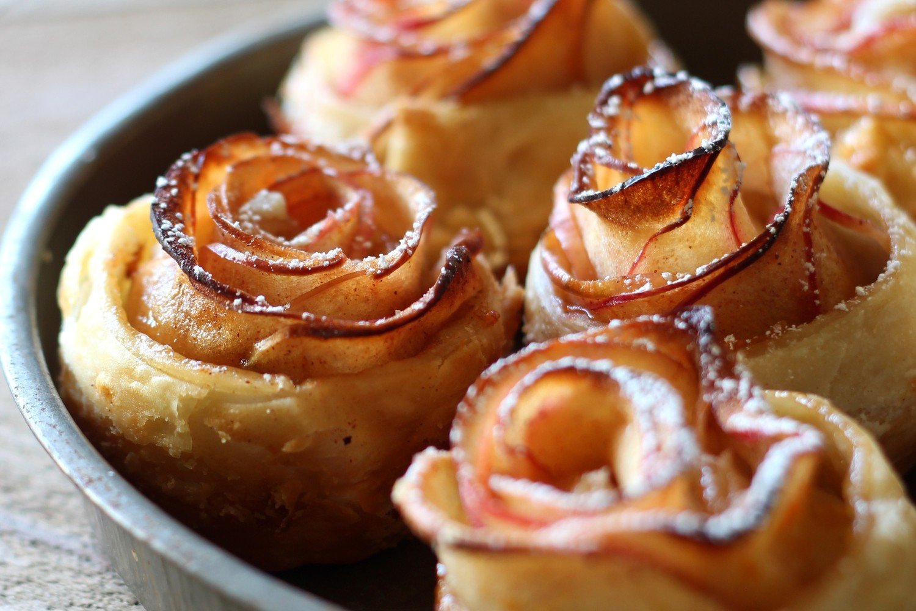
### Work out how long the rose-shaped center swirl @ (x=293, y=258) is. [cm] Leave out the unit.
5.2

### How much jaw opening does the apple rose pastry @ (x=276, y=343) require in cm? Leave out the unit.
7.3

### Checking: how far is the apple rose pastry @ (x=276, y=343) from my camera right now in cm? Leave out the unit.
23.4

